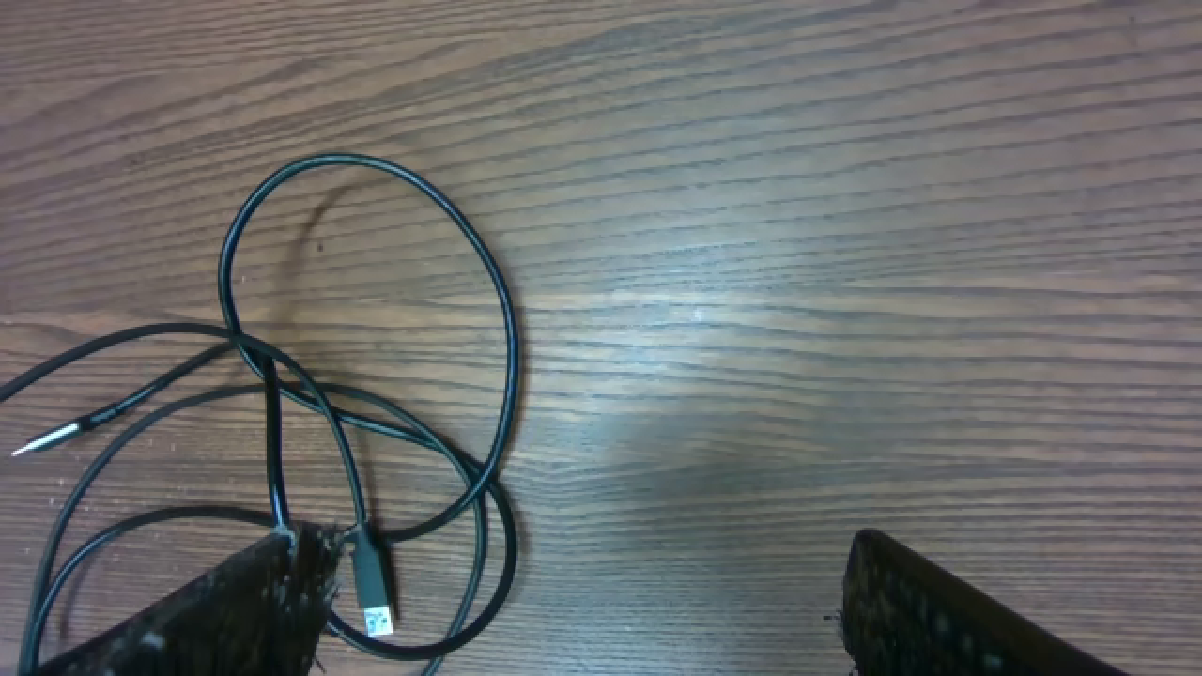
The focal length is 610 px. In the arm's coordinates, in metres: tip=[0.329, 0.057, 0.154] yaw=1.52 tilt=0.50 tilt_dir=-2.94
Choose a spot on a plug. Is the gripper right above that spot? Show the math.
Plug: pixel (376, 599)
Where the gripper would land: (650, 438)
Gap right in the image ≈ -0.117 m
Gap up in the image ≈ -0.072 m
Image right, in the arm's axes = (cos(yaw), sin(yaw)) = (cos(1.52), sin(1.52)) = (0.051, 0.999)
Image up, in the arm's axes = (-sin(yaw), cos(yaw)) = (-0.999, 0.051)
Move = gap right * image right + gap up * image up = -0.117 * (0.051, 0.999) + (-0.072) * (-0.999, 0.051) = (0.066, -0.121) m
Goal = tip + move = (0.329, 0.057) + (0.066, -0.121) = (0.395, -0.064) m
Length of the move = sqrt(0.066^2 + (-0.121)^2) = 0.138 m
Lined up (within 0.02 m)? 0.138 >= 0.02, so no
